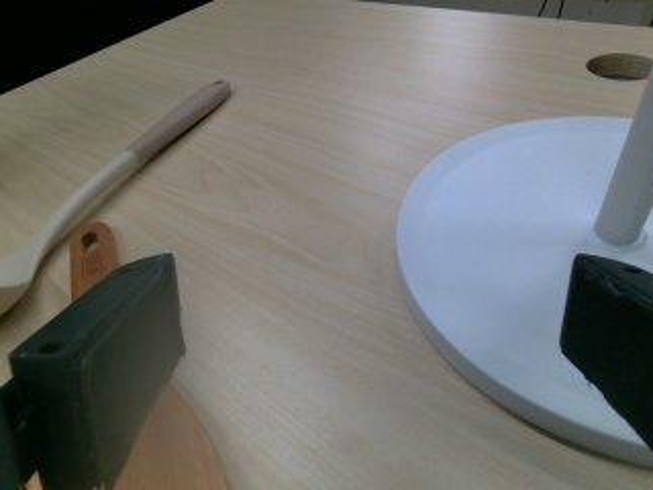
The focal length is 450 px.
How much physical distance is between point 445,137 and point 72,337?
280mm

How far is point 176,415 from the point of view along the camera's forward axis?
0.182m

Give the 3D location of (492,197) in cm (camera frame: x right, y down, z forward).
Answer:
(8.9, -2.6, 23.5)

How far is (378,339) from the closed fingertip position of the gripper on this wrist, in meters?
0.092

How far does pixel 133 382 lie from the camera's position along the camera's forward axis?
7.6 centimetres

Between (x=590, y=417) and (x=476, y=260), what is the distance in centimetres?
8.0

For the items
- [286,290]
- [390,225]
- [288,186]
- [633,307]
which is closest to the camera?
[633,307]

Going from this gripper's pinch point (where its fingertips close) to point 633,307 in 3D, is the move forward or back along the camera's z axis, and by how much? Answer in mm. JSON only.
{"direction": "back", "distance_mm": 36}

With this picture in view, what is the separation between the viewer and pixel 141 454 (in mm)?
170

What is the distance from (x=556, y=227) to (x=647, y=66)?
0.222 meters

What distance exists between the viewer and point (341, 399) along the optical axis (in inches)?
7.04

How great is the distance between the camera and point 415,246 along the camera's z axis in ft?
0.716

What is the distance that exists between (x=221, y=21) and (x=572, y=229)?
0.522 metres

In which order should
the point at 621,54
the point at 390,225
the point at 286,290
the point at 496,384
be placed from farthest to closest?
the point at 621,54, the point at 390,225, the point at 286,290, the point at 496,384

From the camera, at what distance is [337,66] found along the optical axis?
41.4 centimetres

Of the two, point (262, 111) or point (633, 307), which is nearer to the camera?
point (633, 307)

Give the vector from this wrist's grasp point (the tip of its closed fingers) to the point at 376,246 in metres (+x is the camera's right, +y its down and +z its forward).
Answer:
(0.017, -0.006, 0.126)

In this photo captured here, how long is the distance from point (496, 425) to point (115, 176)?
279 millimetres

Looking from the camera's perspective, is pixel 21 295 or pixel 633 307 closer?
pixel 633 307

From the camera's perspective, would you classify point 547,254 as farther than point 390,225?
No

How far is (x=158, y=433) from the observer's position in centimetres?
17.7

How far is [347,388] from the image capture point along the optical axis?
182mm

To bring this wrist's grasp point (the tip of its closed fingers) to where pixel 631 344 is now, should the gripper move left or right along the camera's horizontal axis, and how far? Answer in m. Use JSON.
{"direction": "right", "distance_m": 0.044}

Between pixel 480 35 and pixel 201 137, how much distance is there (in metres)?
0.279

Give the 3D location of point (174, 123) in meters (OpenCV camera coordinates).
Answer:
(-0.119, -0.095, 0.347)

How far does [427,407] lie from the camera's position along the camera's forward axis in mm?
171

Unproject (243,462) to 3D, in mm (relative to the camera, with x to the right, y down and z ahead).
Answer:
(-31, 82, 167)
